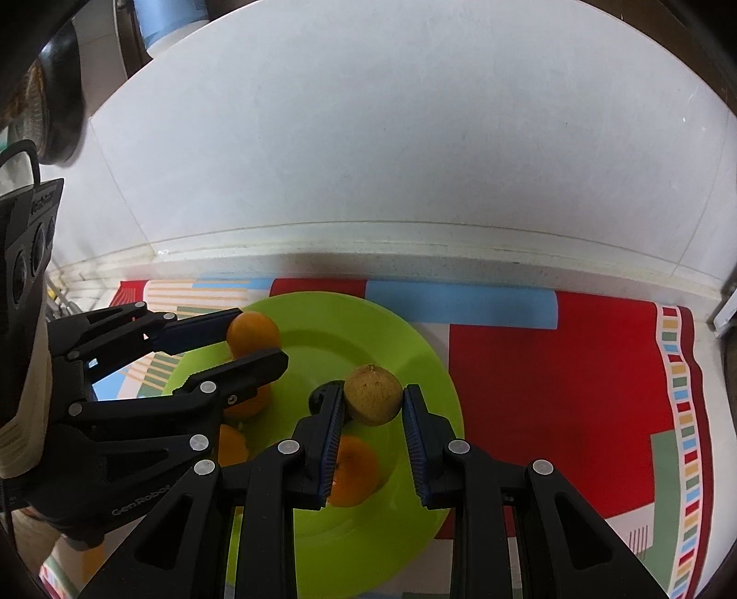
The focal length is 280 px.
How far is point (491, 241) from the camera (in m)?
0.20
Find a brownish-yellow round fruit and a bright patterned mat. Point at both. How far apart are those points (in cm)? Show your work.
Brownish-yellow round fruit: at (372, 400), depth ≈ 11.0 cm
Bright patterned mat: at (553, 369), depth ≈ 17.2 cm
Offset in the image plane ≈ 13.0 cm
Depth offset = 17.2 − 11.0 = 6.2 cm
Total distance = √(offset in the image plane² + depth offset²) = √(13.0² + 6.2²) = 14.4 cm
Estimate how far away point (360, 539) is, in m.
0.12
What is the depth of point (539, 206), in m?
0.17
